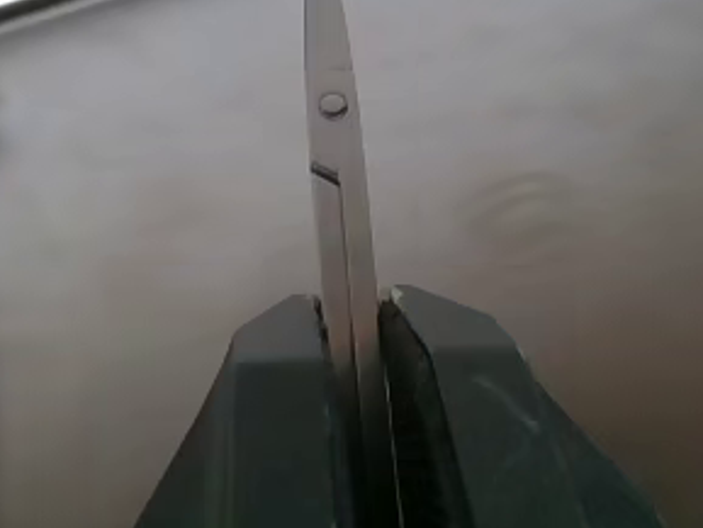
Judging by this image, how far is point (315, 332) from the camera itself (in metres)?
0.082

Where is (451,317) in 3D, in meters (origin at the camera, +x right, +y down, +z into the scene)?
(0.008, 0.004, 0.083)

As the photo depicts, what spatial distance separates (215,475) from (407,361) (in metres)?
0.021

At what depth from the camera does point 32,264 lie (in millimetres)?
152

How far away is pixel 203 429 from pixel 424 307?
2.3 centimetres

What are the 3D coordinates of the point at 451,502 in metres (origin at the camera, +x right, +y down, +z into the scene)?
(0.007, 0.016, 0.067)

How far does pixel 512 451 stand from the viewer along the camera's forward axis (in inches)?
2.69

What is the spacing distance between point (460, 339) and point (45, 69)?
0.380ft

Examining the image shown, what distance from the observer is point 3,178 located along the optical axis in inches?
6.24

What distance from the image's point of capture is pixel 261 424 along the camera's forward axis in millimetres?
71

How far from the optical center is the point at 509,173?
18.0cm

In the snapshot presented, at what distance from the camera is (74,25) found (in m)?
0.171

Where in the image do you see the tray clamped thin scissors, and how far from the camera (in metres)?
(332, 130), 0.098 metres

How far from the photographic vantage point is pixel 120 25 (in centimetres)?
17.3
